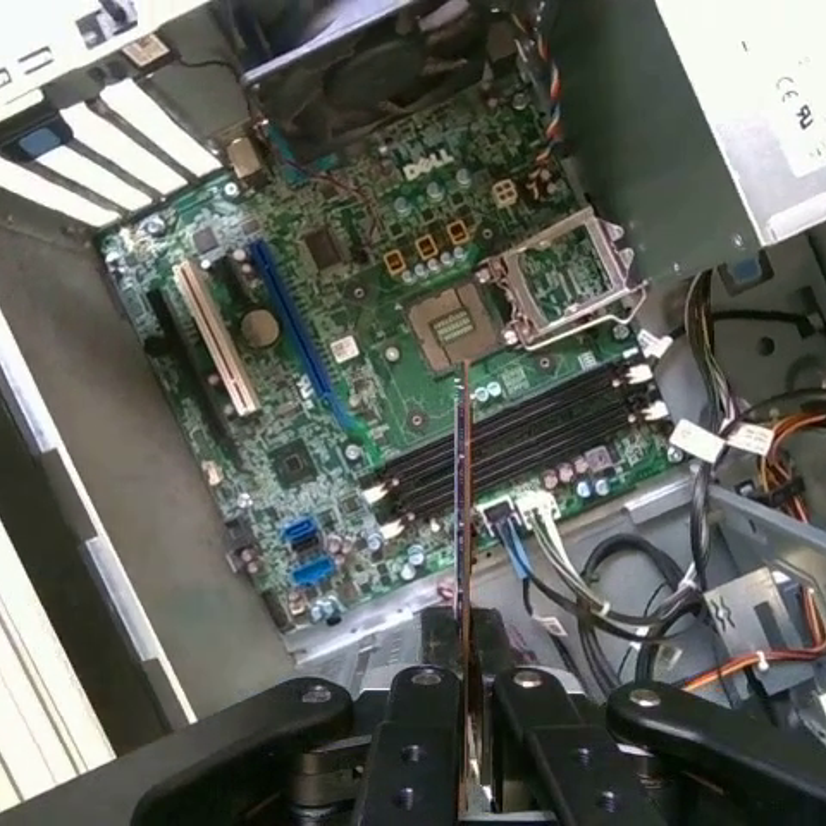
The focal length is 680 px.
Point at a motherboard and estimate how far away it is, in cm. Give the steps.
Position in the image: (312, 305)
Endpoints: (182, 425), (612, 246)
Size in the image = √((612 - 182)² + (425 - 246)²) = 466 px
True size ≈ 24.5 cm
Distance = focal length × true size / size in the image = 680 × 24.5 / 466 = 35.8 cm
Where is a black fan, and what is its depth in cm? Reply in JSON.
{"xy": [357, 73], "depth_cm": 25.2}
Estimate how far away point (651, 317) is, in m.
0.368
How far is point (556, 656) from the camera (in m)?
0.383
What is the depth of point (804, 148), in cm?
21.4
